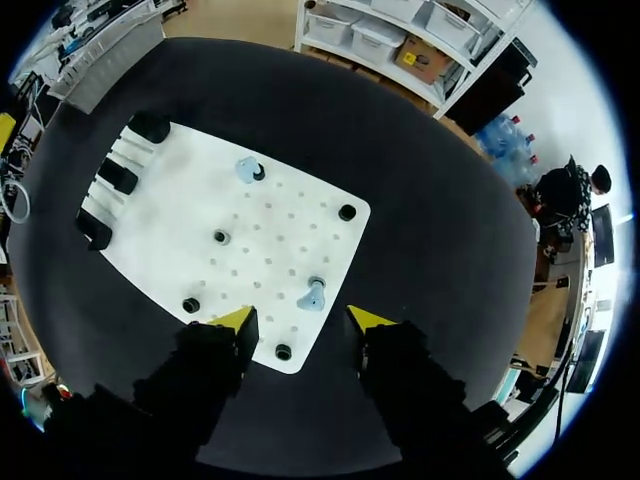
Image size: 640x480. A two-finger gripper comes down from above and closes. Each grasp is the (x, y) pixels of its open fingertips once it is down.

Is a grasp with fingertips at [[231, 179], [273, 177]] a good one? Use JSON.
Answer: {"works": true}

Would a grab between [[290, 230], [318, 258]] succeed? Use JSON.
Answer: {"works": false, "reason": "misses"}

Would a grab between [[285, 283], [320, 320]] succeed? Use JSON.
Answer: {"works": true}

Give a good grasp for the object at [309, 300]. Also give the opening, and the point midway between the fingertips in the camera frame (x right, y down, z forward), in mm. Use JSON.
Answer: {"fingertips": [[296, 276], [328, 311]], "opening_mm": 36, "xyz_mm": [4, 44, 150]}

